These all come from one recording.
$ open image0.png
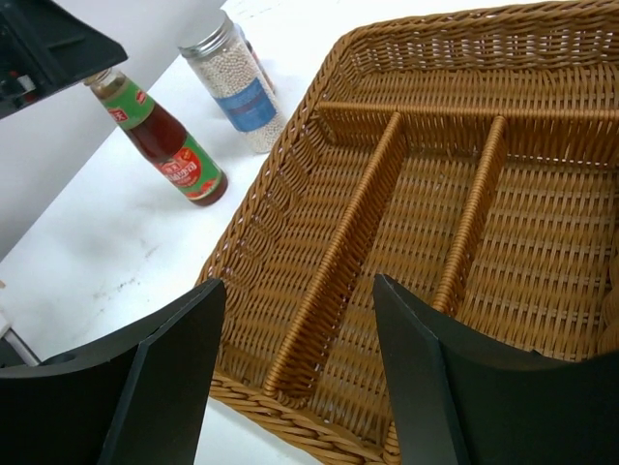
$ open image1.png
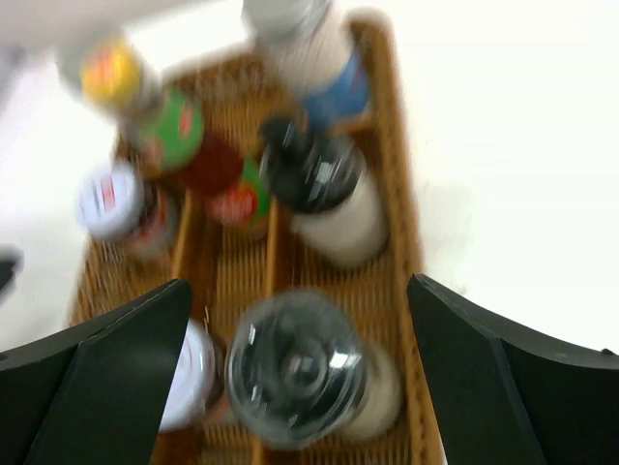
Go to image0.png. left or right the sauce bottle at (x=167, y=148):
left
